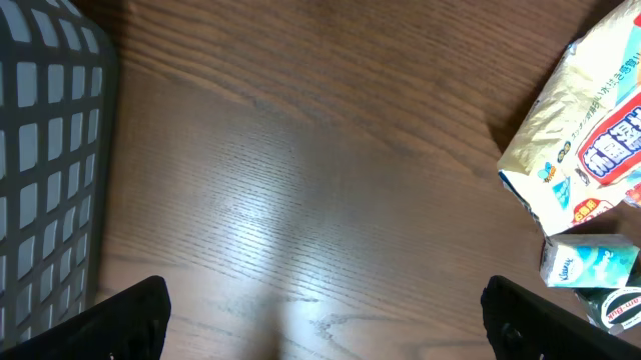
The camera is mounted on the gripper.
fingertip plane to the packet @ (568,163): 6.8 inches
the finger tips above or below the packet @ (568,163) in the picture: below
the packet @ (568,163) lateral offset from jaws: right: 7.9 inches
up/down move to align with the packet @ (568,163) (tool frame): down: 1.2 inches
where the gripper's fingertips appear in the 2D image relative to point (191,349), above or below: above
